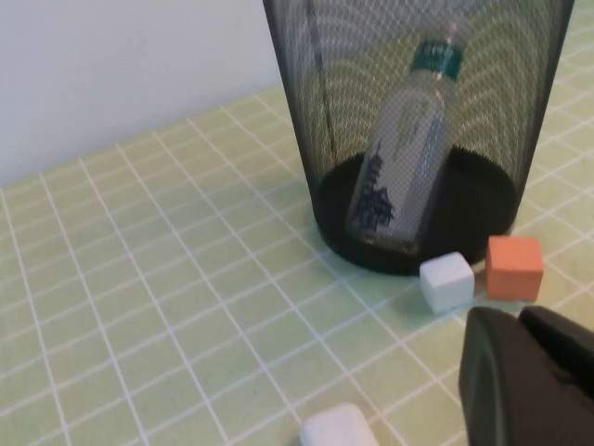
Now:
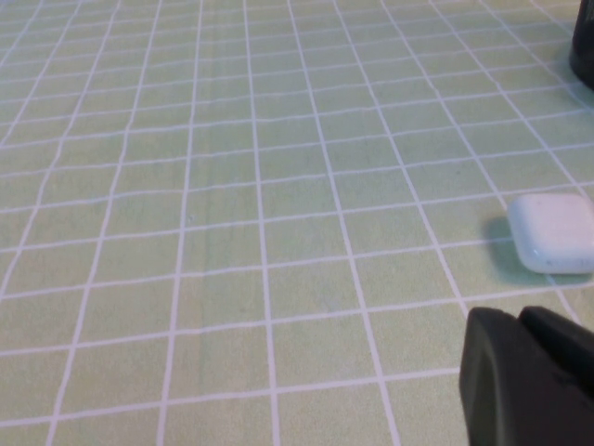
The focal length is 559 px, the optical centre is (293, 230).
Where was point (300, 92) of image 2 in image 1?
[92, 333]
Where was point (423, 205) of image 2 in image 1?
[233, 445]
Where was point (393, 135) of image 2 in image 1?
[190, 362]
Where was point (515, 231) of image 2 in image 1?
out of view
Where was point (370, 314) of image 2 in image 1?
out of view
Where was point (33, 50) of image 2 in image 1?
out of view
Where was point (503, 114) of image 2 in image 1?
[277, 306]
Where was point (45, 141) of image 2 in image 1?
out of view
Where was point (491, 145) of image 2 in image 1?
[274, 348]
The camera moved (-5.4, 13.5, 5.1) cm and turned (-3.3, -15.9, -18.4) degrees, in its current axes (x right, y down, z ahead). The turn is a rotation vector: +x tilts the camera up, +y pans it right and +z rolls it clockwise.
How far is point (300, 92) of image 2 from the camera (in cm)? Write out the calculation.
In image 1: (92, 333)
Lens distortion: small
Without the rotation = (92, 333) rotated by (3.3, 15.9, 18.4) degrees = (238, 255)
Disparity in y = 255 - 92 = 163 px
Pixels from centre = 255 - 230 = 25 px
Depth = (focal length * move down - pixels from centre * move ahead) / disparity = (559 * 13.5 - 25 * 5.1) / 163 = (7546.5 - 127.5) / 163 = 7419 / 163 = 45.5 cm
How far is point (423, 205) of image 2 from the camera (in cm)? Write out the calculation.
In image 1: (233, 445)
Lens distortion: small
Without the rotation = (233, 445) rotated by (3.3, 15.9, 18.4) degrees = (328, 403)
Disparity in y = 403 - 205 = 198 px
Pixels from centre = 403 - 230 = 173 px
Depth = (focal length * move down - pixels from centre * move ahead) / disparity = (559 * 13.5 - 173 * 5.1) / 198 = (7546.5 - 882.3) / 198 = 6664.2 / 198 = 33.7 cm
